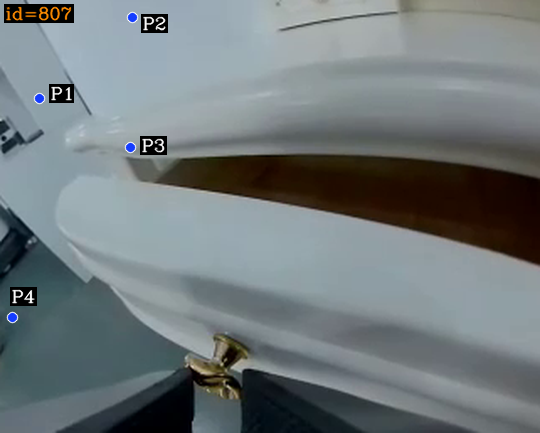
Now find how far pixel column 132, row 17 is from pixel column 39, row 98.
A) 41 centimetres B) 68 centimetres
B)
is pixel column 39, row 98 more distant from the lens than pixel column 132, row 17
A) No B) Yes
B)
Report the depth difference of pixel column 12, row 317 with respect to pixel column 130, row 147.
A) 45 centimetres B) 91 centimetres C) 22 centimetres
B)
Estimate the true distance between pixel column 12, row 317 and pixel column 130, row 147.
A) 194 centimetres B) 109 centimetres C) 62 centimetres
A)
